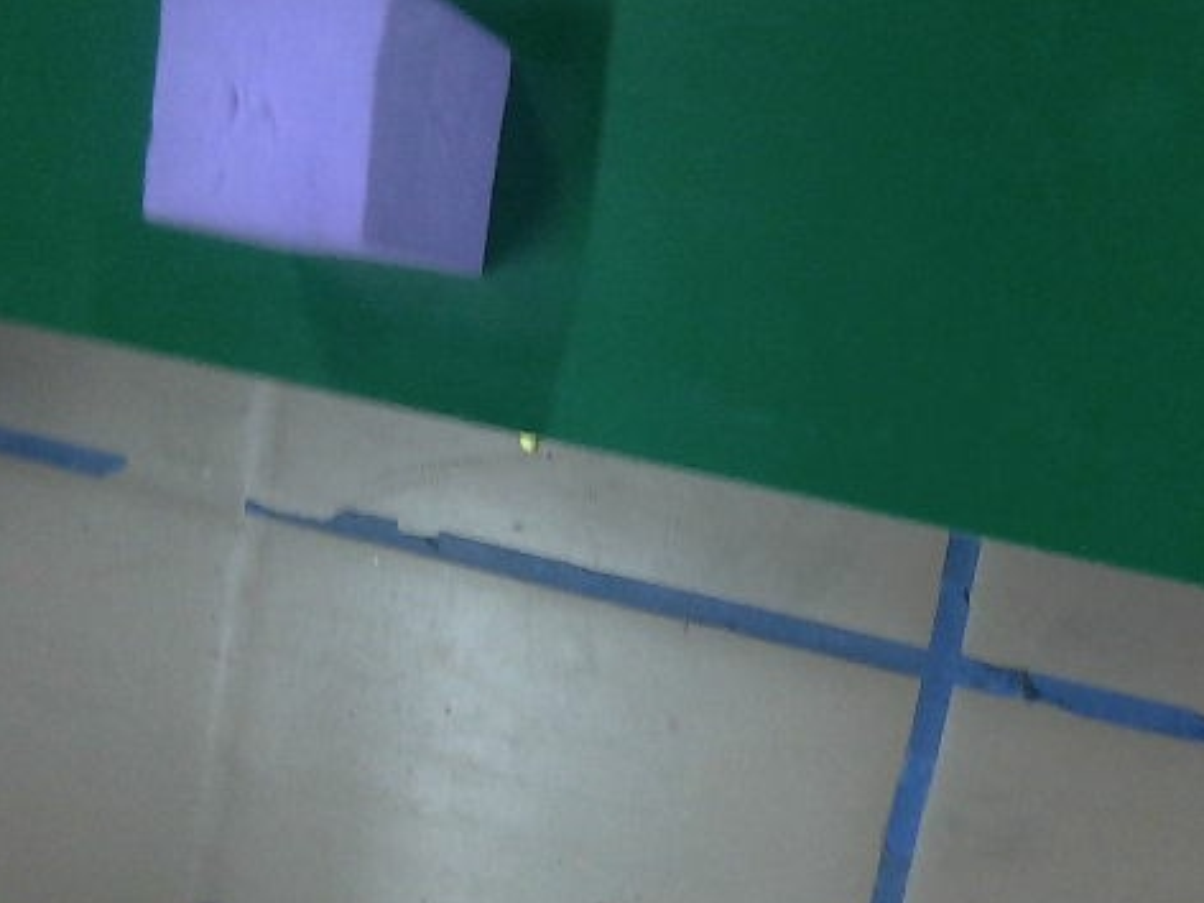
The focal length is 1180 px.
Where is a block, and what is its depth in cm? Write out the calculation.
Pixel: (325, 93)
Edges: (156, 80), (497, 127)
Span in pixels = sqrt((497 - 156)**2 + (127 - 80)**2) = 344 px
Physical span ~ 7.9 cm
Depth = focal length * physical span / span in pixels = 1180 * 7.9 / 344 = 27.1 cm
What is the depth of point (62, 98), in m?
0.342
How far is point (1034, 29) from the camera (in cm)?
28.2
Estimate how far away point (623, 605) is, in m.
0.394
